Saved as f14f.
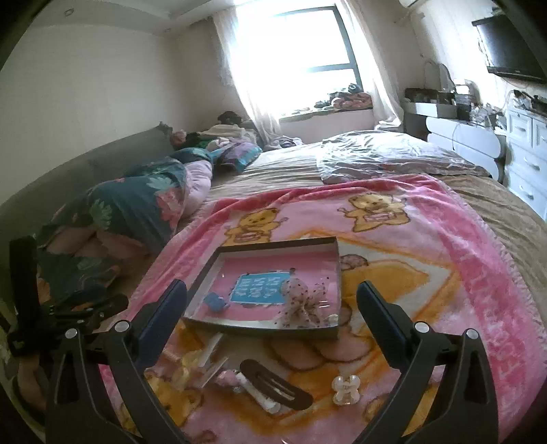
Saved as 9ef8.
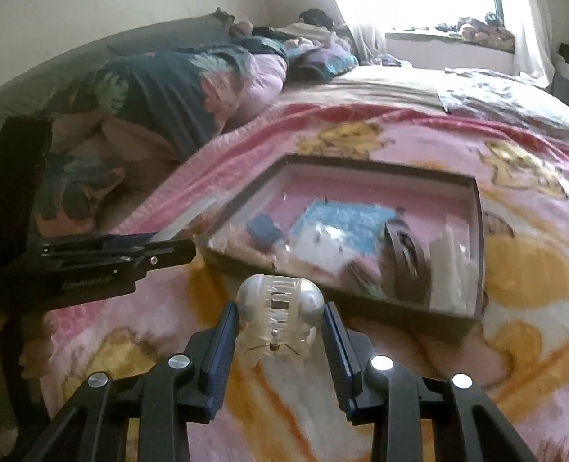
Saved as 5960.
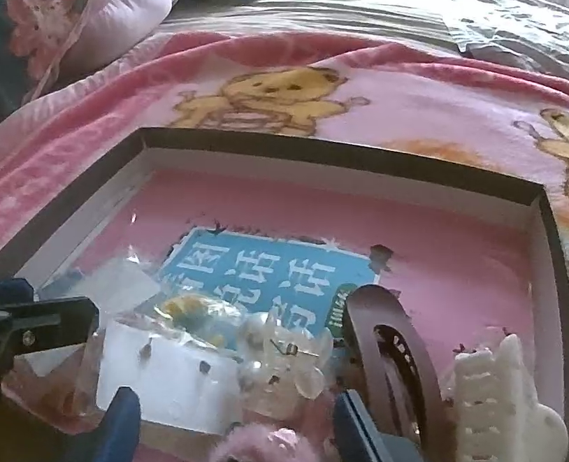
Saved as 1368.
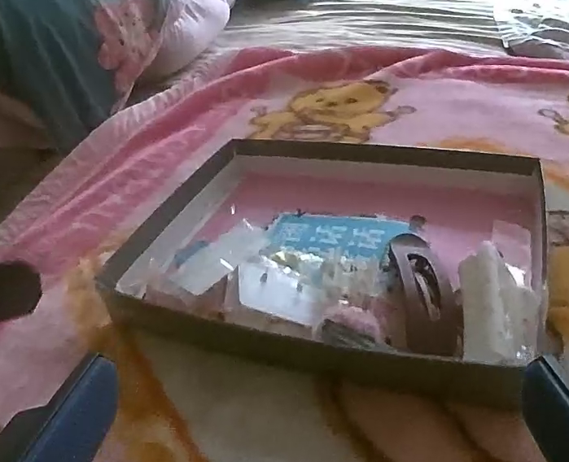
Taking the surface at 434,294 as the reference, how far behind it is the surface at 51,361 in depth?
The extra depth of the surface at 51,361 over the surface at 434,294 is 4.5 centimetres.
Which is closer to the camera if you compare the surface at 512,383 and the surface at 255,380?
Of the surface at 512,383 and the surface at 255,380, the lower depth value goes to the surface at 512,383.
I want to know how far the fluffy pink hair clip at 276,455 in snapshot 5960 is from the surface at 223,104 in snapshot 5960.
Taking depth into account, the fluffy pink hair clip at 276,455 in snapshot 5960 and the surface at 223,104 in snapshot 5960 are 38.2 centimetres apart.
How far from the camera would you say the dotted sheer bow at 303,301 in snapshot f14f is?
The estimated depth of the dotted sheer bow at 303,301 in snapshot f14f from the camera is 32.8 centimetres.
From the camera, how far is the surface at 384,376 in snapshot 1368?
The surface at 384,376 in snapshot 1368 sits 26.7 centimetres from the camera.
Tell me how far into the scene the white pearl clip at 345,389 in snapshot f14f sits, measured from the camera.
Measured from the camera, the white pearl clip at 345,389 in snapshot f14f is 18.4 centimetres away.
